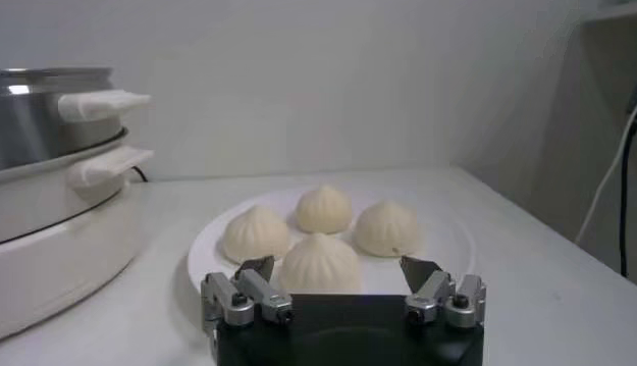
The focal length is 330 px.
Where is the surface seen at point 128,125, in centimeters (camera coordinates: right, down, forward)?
(-37.4, -11.2, 66.0)

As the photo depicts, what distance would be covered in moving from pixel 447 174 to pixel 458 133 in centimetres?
9.7

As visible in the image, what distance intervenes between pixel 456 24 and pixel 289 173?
0.428 metres

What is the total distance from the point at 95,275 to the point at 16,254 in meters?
0.074

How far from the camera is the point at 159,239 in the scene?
1.504 feet

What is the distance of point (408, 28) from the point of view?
0.616m

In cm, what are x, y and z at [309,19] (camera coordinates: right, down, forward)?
(-1.7, -29.6, 60.5)

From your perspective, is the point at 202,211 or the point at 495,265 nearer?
the point at 495,265

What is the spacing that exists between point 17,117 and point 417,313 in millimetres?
321

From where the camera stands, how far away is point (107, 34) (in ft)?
1.984

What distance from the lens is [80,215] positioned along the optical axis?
322mm

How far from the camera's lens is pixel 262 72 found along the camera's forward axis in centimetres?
63.4

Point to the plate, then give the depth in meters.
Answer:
(382,274), 0.356 meters

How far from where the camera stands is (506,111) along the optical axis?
67.7 cm

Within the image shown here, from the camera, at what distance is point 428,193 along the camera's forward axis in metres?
0.576

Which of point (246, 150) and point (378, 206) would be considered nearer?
point (378, 206)

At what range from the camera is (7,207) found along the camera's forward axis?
0.270 meters

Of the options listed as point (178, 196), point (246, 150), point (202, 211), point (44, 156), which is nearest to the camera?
point (44, 156)
